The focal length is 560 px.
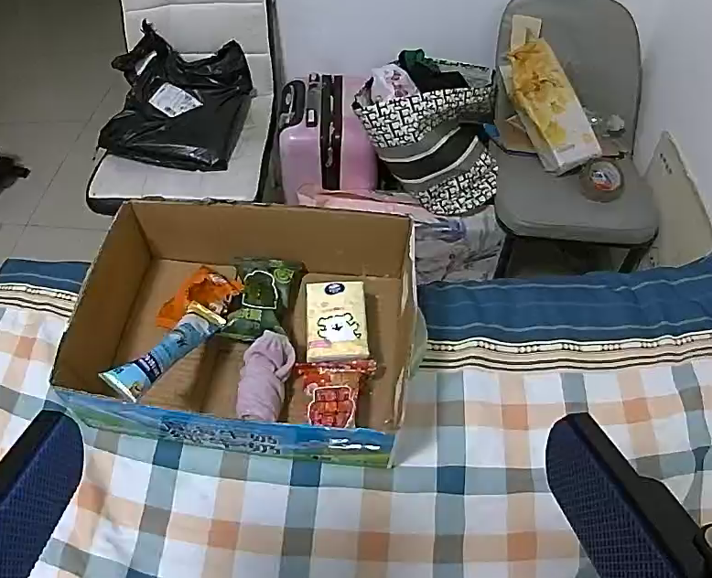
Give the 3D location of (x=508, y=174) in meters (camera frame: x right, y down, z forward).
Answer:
(0.362, -0.266, 1.282)

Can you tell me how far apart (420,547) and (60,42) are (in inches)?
122.72

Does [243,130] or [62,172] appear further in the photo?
[62,172]

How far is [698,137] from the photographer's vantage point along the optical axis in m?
1.051

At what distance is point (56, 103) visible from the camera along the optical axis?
221.6 centimetres

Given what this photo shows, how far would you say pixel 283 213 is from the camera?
0.631 meters

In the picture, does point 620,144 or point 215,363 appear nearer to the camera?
point 215,363

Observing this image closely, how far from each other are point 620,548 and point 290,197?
1353mm

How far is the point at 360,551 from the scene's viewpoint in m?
0.503

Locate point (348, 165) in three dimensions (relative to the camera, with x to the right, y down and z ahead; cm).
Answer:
(-1.7, -29.2, 131.5)

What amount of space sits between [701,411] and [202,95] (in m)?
1.277

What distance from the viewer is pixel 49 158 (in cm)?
197.8

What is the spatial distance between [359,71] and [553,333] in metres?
1.034

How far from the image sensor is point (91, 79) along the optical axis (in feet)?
7.637

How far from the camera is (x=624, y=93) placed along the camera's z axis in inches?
50.75

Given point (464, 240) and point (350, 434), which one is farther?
point (464, 240)

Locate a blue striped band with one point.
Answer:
(592, 307)

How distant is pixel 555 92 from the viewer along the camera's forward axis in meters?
1.225
